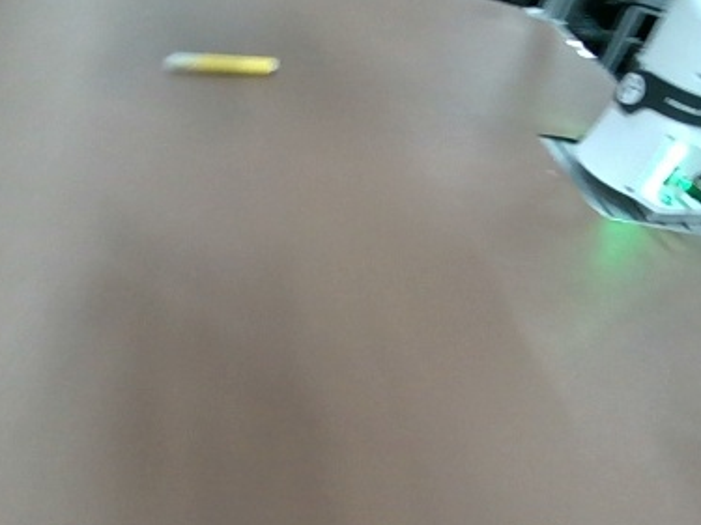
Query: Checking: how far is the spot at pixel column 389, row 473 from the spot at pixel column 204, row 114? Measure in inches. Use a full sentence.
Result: A straight line from the spot at pixel column 389, row 473 to the spot at pixel column 204, row 114 would be 18.0 in long.
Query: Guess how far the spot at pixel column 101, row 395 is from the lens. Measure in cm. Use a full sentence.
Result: Seen from the camera, the spot at pixel column 101, row 395 lies at a depth of 44.7 cm.
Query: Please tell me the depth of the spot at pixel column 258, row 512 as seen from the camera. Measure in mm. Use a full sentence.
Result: Relative to the camera, the spot at pixel column 258, row 512 sits at a depth of 418 mm.
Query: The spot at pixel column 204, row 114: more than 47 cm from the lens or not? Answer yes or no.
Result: yes
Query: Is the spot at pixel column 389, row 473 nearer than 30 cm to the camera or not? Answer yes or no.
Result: no
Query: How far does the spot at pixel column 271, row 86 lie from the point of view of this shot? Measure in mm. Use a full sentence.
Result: Along the camera's viewing axis, the spot at pixel column 271, row 86 is 872 mm out.
